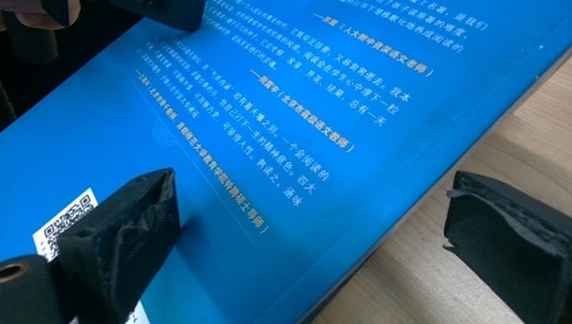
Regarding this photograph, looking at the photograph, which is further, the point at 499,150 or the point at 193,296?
the point at 499,150

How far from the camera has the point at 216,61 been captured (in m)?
0.137

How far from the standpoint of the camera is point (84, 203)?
0.369 feet

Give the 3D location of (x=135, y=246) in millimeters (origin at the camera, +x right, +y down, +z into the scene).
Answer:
(-35, 20, 68)

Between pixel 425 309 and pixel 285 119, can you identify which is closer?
pixel 285 119

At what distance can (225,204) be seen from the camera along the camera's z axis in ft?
0.289

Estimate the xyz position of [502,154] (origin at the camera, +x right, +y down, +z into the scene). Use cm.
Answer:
(13.0, -0.5, 17.3)

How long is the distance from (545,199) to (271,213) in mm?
163

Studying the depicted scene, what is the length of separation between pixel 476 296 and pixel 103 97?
0.704 feet

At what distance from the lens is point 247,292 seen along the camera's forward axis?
0.074 meters

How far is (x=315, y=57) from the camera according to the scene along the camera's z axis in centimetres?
12.2

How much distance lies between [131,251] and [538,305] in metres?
0.090

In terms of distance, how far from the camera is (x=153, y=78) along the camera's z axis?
0.463 ft

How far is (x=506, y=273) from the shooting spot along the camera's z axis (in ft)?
0.224

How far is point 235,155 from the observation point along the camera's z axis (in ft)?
0.316

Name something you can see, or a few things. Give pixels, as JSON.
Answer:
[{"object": "cover", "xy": [270, 135]}]

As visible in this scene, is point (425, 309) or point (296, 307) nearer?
point (296, 307)

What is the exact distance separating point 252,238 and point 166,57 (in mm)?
113
